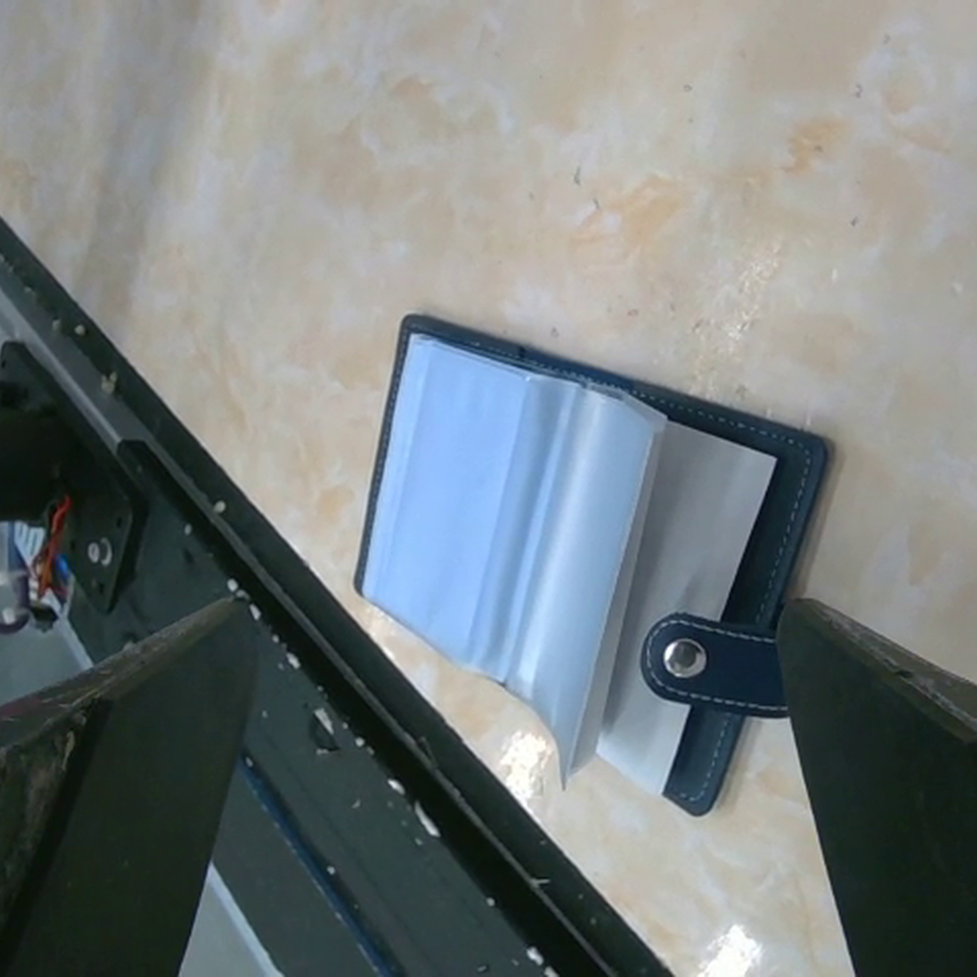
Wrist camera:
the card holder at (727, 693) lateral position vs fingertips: 5 centimeters to the right
